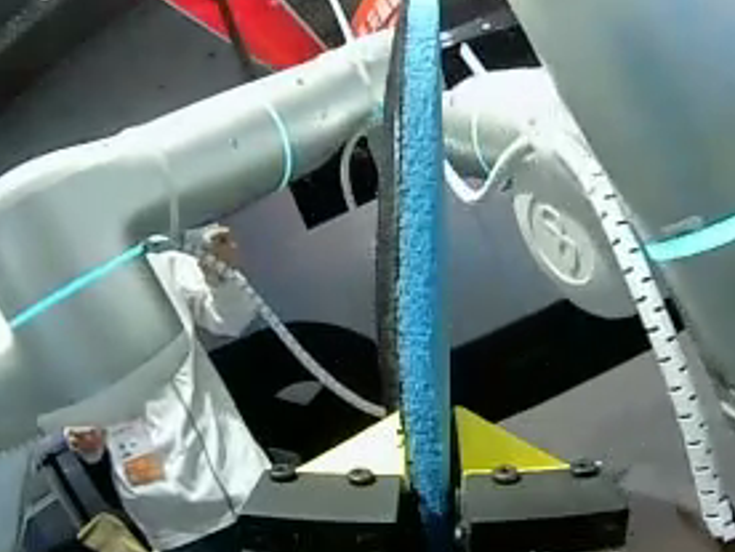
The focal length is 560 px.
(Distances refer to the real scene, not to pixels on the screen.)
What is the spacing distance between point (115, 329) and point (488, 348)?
8.011 ft

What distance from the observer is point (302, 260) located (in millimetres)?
2717

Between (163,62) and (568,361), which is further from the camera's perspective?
(163,62)

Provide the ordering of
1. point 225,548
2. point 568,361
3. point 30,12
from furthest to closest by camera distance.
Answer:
point 30,12
point 568,361
point 225,548

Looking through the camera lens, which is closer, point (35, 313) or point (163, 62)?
point (35, 313)

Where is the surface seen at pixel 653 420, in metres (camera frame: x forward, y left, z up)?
(0.695, -0.388, -0.210)

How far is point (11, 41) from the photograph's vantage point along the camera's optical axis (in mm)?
5509

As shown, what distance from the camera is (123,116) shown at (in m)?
6.350

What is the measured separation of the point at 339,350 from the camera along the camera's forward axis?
8.842ft

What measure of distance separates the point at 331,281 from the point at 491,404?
0.984 metres

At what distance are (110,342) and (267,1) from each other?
22.598ft

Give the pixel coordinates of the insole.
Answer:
(416, 398)

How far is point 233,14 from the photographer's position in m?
6.266

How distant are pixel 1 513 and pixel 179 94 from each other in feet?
21.940

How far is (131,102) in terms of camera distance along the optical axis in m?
6.328

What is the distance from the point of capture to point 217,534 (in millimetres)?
1160

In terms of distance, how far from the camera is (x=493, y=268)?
102.39 inches

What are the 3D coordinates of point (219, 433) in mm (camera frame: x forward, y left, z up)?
(1210, 335, -355)
